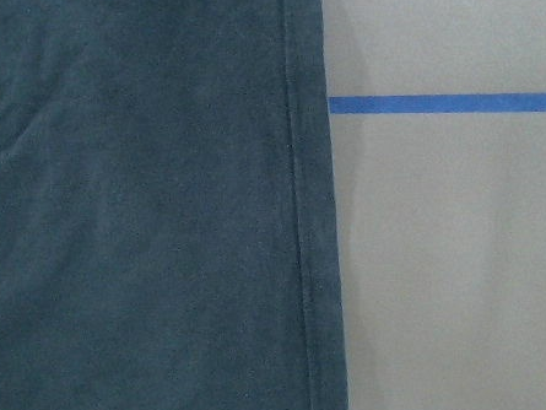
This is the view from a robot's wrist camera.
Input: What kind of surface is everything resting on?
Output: It is a plain, light grey or beige flat surface.
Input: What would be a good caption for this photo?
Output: A dark blue-grey cloth lies beside a strip of blue tape on a pale surface.
Input: From where this photo was taken, how far away is the hem near column 306, row 225?
Output: 0.325m
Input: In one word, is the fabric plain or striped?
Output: Plain
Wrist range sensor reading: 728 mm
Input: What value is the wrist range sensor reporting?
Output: 728 mm
Input: please estimate depth for pixel column 257, row 50
Output: 0.324m
